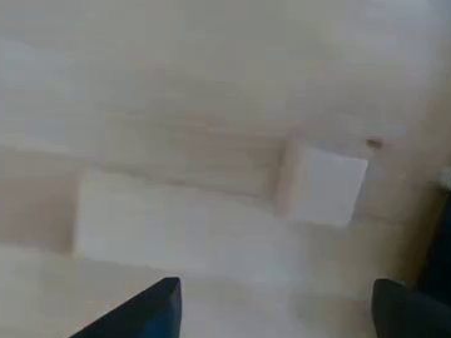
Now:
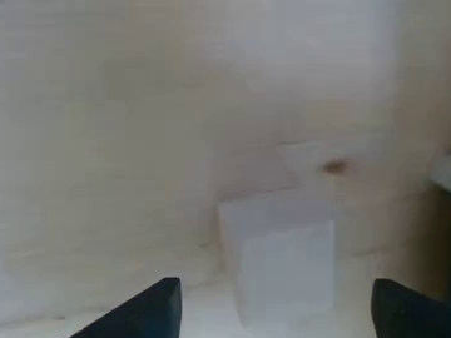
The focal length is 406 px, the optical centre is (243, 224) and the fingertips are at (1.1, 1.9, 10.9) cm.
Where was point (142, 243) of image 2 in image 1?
[228, 147]
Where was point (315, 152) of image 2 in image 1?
[365, 126]
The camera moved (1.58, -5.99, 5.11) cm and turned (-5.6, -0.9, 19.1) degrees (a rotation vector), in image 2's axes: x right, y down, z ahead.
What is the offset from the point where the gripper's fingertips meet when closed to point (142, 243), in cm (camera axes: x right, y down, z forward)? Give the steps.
Match in image 1: (228, 147)
Lens distortion: small
Without the rotation = (228, 147) rotated by (5.6, 0.9, -19.1) degrees = (202, 114)
Parallax in y = 114 - 243 = -129 px
Pixels from centre = 114 - 224 = -110 px
Depth = (focal length * move down - pixels from centre * move ahead) / parallax = (406 * (-5.99) - (-110) * 5.11) / (-129) = (-2431.94 - (-562.1)) / (-129) = -1869.84 / (-129) = 14.5 cm
Right of the camera = (x - centre x) * depth / focal length = (142 - 243) * 14.5 / 406 = -3.6 cm
Down from the camera = (y - centre y) * depth / focal length = (243 - 224) * 14.5 / 406 = 0.7 cm
From the fingertips = (right, down, depth) - fingertips = (-3.6, 0.7, 14.5) - (1.1, 1.9, 10.9) = (-4.7, -1.2, 3.6) cm
Between the fingers? no
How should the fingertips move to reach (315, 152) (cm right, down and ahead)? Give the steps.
Match in image 1: (365, 126)
Lens distortion: small
Without the rotation = (365, 126) rotated by (5.6, 0.9, -19.1) degrees = (329, 46)
Parallax in y = 46 - 152 = -106 px
Pixels from centre = 46 - 224 = -178 px
Depth = (focal length * move down - pixels from centre * move ahead) / parallax = (406 * (-5.99) - (-178) * 5.11) / (-106) = (-2431.94 - (-909.58)) / (-106) = -1522.36 / (-106) = 14.4 cm
Right of the camera = (x - centre x) * depth / focal length = (315 - 243) * 14.4 / 406 = 2.6 cm
Down from the camera = (y - centre y) * depth / focal length = (152 - 224) * 14.4 / 406 = -2.6 cm
From the fingertips = (right, down, depth) - fingertips = (2.6, -2.6, 14.4) - (1.1, 1.9, 10.9) = (1.5, -4.5, 3.5) cm
Between the fingers? no
